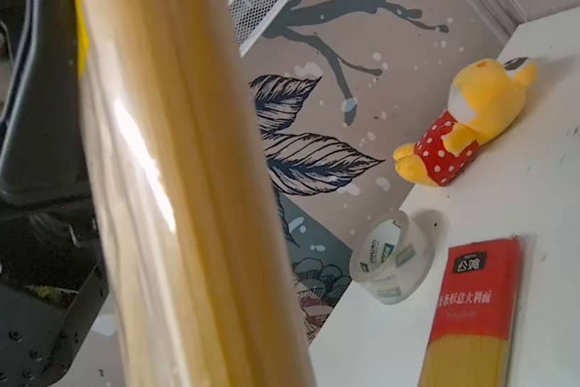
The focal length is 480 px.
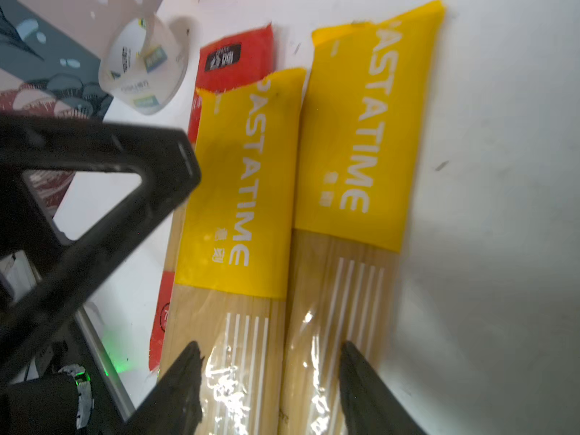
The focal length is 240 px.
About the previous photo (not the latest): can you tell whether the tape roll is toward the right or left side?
right
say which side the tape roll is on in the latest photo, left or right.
left
